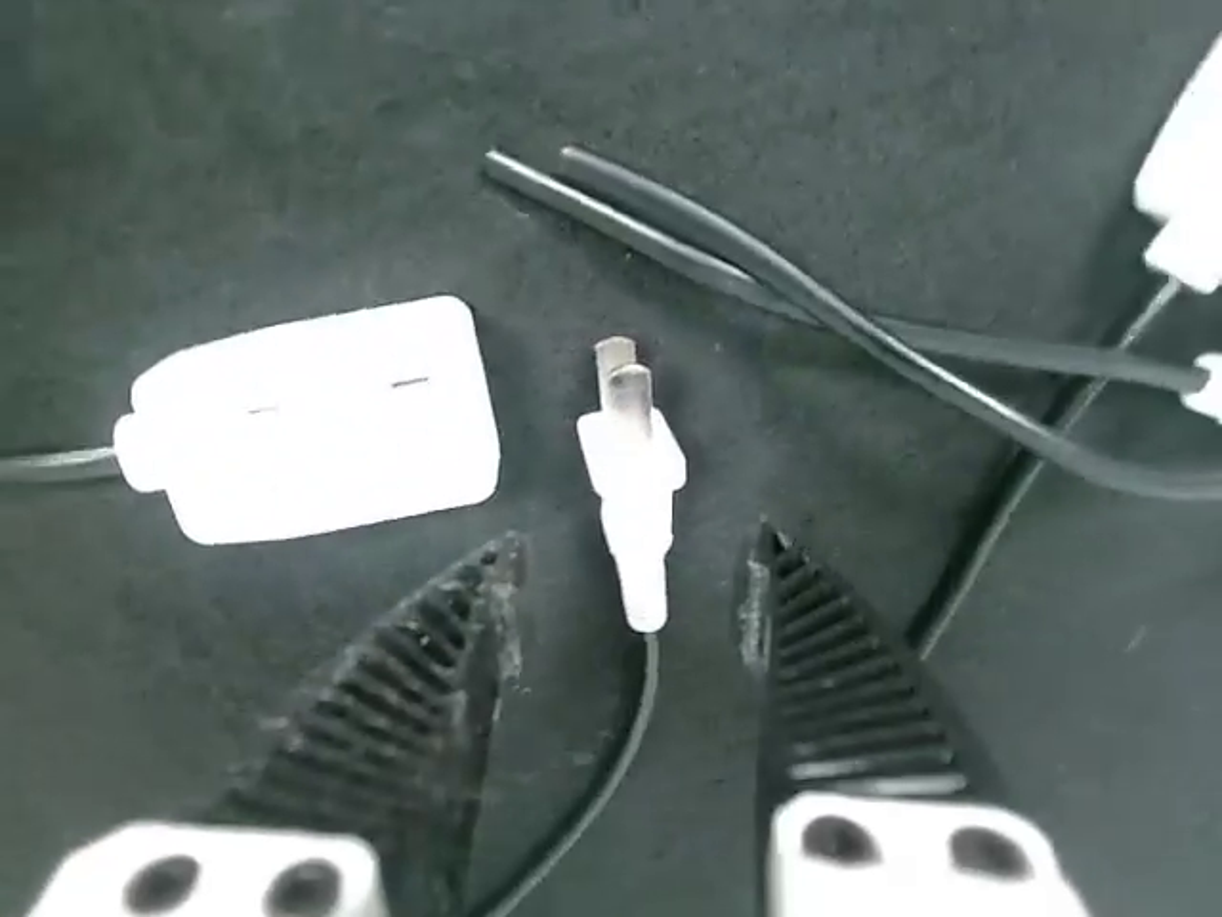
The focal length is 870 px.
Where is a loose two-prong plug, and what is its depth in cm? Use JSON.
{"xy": [631, 467], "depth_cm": 14.2}
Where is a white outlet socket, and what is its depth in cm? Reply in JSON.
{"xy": [314, 415], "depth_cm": 12.6}
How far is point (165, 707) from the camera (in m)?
0.161
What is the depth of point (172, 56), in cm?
12.4
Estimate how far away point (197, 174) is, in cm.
13.0
